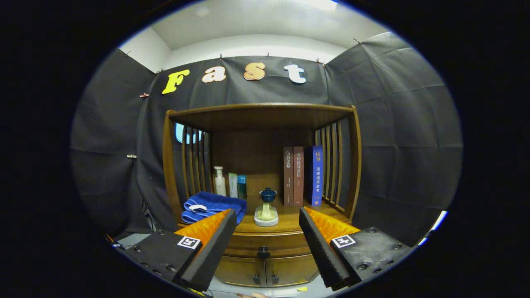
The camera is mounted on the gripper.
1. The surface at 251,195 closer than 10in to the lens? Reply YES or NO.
NO
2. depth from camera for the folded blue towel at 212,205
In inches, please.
Roughly 14.6in from the viewpoint.
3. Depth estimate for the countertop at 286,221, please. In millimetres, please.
Close to 373mm.
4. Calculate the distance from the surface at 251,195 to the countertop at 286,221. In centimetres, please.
Around 29.9cm, point to point.
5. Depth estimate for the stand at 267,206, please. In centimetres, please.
It's 39.3cm away.
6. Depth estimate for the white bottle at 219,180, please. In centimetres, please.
54.0cm, roughly.
